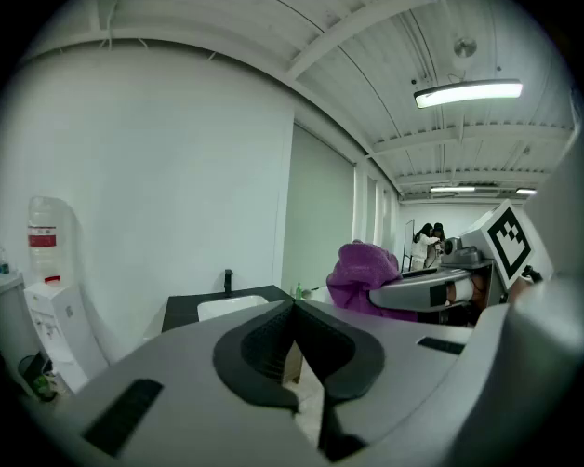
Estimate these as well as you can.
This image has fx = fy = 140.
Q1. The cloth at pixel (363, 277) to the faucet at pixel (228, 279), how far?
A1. ~3.1 ft

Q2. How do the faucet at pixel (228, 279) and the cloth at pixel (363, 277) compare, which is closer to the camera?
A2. The cloth

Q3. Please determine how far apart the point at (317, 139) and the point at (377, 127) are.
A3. ~3.7 ft

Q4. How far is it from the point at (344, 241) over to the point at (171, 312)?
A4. ~8.0 ft

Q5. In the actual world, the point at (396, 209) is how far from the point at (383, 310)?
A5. ~18.4 ft

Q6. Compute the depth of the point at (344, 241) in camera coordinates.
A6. ~7.8 ft

